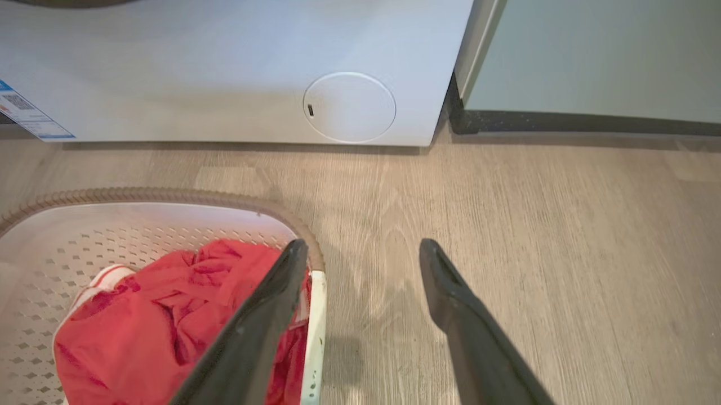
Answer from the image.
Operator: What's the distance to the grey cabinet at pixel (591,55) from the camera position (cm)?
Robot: 26.7 centimeters
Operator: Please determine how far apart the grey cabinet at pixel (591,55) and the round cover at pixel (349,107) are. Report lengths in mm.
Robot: 255 millimeters
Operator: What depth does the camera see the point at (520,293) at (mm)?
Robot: 326 millimeters
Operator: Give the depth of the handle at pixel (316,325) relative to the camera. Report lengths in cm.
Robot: 16.8 centimeters
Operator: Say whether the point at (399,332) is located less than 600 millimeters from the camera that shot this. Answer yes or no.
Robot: Yes
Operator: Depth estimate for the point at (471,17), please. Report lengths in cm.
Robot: 25.3 centimeters
